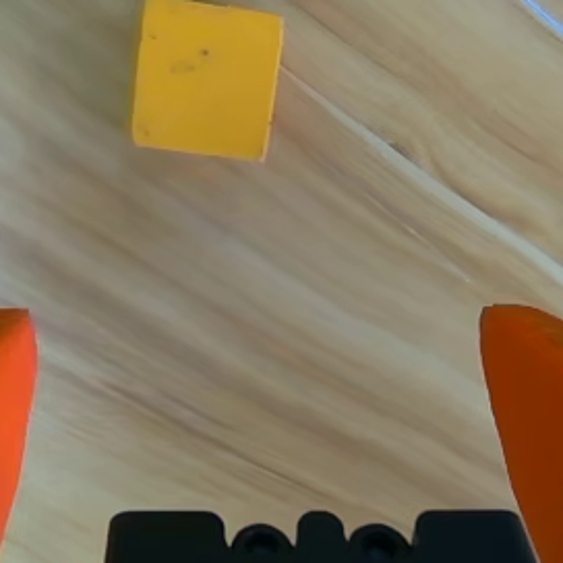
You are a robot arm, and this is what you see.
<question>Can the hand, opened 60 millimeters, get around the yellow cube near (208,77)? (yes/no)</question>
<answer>yes</answer>
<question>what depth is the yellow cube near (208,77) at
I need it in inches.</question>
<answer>Its depth is about 9 inches.</answer>
